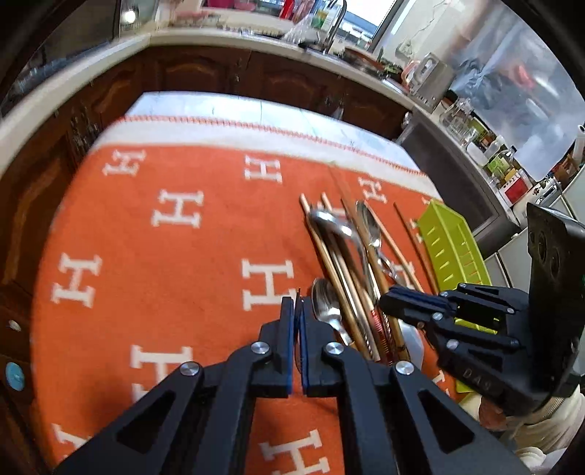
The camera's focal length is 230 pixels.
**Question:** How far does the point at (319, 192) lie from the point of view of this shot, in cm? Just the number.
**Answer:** 27.3

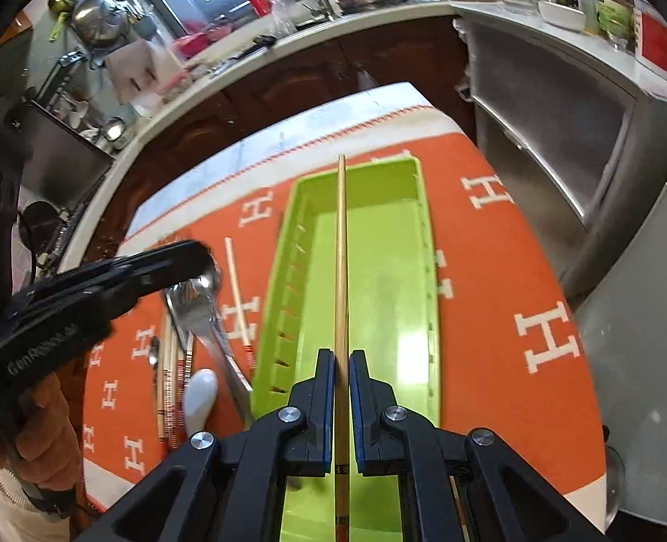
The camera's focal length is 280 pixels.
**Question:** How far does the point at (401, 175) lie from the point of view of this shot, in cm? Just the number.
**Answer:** 23.7

